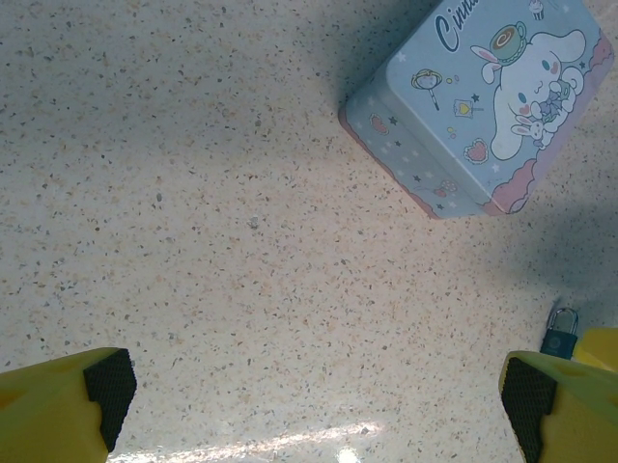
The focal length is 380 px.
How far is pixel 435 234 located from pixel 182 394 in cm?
22.2

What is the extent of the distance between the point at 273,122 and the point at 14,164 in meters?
0.161

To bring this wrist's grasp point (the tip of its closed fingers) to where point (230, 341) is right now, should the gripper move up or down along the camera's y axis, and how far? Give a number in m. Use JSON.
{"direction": "down", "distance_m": 0.040}

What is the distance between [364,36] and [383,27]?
2.1cm

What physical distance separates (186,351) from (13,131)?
16.9 cm

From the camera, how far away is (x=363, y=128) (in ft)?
0.875

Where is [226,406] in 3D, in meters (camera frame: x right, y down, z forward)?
(-0.055, 0.117, 0.248)

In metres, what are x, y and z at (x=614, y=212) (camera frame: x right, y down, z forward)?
(0.313, -0.019, 0.381)

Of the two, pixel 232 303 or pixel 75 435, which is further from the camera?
pixel 232 303

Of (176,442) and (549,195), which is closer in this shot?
(176,442)

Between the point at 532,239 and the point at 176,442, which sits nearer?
the point at 176,442

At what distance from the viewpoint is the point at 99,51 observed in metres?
0.237

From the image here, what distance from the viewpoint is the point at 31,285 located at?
0.714 feet

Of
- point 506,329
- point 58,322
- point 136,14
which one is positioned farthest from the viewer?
point 506,329

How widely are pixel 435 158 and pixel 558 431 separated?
18.5 cm

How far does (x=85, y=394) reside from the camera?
0.077 meters

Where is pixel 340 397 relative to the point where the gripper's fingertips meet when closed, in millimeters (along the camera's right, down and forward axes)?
(22, 88, 181)

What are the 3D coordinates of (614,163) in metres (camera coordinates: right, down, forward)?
(0.317, -0.070, 0.386)

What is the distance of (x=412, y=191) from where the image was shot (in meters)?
0.290

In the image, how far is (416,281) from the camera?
301 millimetres

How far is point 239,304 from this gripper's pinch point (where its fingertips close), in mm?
170

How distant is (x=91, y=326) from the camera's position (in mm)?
226

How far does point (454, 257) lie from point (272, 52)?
0.710ft

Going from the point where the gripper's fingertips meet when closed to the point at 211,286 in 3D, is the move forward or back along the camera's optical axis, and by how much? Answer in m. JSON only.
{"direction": "forward", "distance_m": 0.157}

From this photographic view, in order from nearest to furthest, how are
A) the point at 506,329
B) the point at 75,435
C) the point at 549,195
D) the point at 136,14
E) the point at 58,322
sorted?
the point at 75,435
the point at 58,322
the point at 136,14
the point at 506,329
the point at 549,195

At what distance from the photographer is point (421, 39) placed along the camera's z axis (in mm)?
224

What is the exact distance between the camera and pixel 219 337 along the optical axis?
0.250 meters
